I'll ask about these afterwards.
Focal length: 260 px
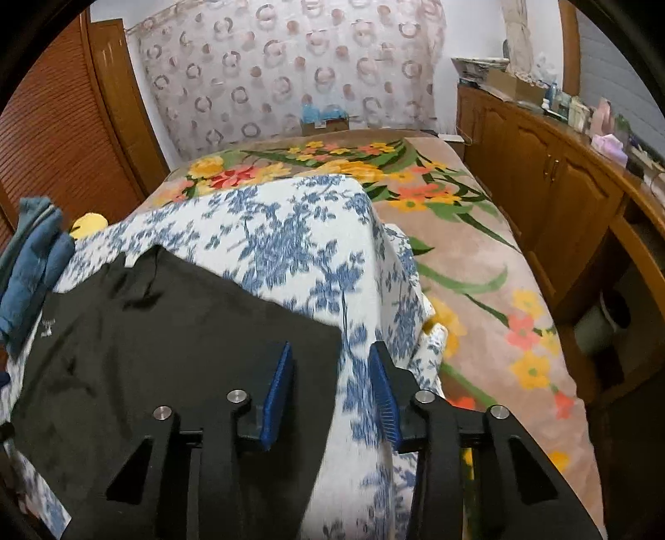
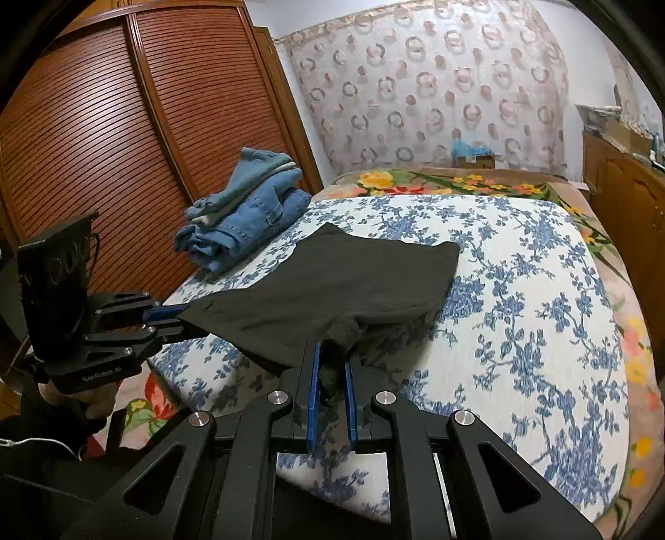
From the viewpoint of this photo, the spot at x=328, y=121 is two thousand thirty-two millimetres away.
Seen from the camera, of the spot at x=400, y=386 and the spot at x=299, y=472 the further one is the spot at x=400, y=386.
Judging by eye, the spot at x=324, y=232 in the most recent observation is three hundred ninety-nine millimetres from the camera.
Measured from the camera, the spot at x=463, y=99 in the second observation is one thousand three hundred seventy-five millimetres away.
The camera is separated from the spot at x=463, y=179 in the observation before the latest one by seven hundred seventy-six millimetres.
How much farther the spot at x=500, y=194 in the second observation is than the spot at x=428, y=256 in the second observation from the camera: six hundred forty-three millimetres.
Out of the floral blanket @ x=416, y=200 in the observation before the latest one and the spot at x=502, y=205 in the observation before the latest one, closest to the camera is the floral blanket @ x=416, y=200 in the observation before the latest one.
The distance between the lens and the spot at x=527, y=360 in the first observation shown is three hundred sixty-six millimetres.
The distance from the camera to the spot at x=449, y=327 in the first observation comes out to four hundred thirty-five millimetres.
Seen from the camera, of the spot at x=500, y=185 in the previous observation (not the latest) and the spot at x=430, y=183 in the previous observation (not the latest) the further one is the spot at x=500, y=185 in the previous observation (not the latest).
